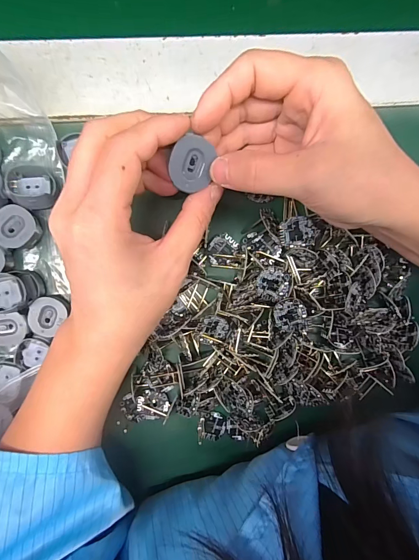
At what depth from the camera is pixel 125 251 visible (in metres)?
0.158

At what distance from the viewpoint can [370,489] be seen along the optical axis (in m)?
0.171

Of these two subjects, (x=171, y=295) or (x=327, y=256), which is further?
(x=327, y=256)

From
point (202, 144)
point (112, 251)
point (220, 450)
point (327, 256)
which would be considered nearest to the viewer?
point (112, 251)

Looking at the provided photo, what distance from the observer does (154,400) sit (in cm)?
23.8

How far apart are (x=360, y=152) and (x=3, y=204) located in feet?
0.703

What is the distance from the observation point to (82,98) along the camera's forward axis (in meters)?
0.233

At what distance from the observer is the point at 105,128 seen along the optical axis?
0.163m

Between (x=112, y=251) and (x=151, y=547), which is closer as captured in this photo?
(x=112, y=251)

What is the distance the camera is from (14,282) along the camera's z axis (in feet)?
0.707

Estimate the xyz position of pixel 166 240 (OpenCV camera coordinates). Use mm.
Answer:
(-23, -20, 177)

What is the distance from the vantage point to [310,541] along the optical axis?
15.6 centimetres

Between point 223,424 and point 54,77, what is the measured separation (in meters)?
0.273

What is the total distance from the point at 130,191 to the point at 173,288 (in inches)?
2.18

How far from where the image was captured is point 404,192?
0.168m

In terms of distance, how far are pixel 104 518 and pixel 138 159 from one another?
21.3 cm

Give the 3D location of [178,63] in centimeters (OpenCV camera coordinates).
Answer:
(-2.1, -14.5, 23.7)

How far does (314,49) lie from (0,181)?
23.0 cm

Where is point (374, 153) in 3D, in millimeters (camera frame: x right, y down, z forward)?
(79, -59, 158)

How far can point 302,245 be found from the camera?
0.224 metres

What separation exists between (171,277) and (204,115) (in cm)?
8.3

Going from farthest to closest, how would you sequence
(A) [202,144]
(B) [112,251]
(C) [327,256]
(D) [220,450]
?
(D) [220,450] > (C) [327,256] > (A) [202,144] > (B) [112,251]

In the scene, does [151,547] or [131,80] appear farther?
[131,80]
